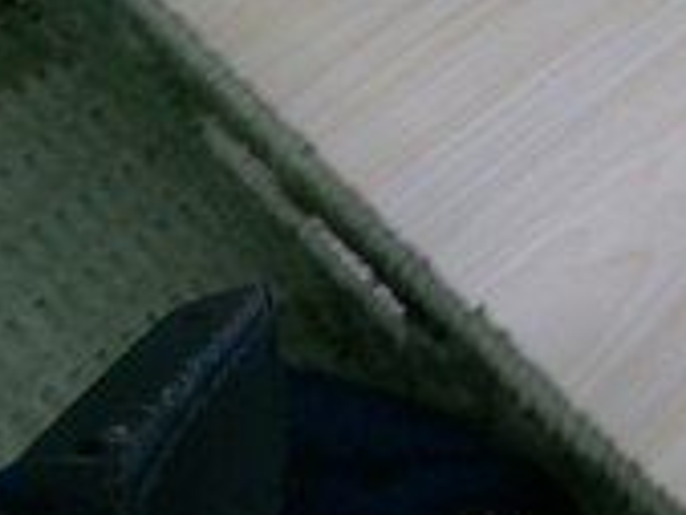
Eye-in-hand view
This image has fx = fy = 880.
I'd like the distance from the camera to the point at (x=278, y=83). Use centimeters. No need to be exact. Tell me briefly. The point at (x=278, y=83) has a depth from the camera of 34 cm.
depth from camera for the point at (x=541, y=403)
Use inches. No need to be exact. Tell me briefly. The camera is separated from the point at (x=541, y=403) by 6 in.
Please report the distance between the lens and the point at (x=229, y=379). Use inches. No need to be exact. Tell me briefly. The distance from the camera to the point at (x=229, y=379) is 3 in.
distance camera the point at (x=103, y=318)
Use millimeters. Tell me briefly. Measured from the camera, the point at (x=103, y=318) is 293 mm away.
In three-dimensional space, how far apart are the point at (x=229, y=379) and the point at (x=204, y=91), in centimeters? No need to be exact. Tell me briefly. The distance separating the point at (x=229, y=379) and the point at (x=204, y=91) is roughly 11 cm.
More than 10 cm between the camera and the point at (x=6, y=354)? yes
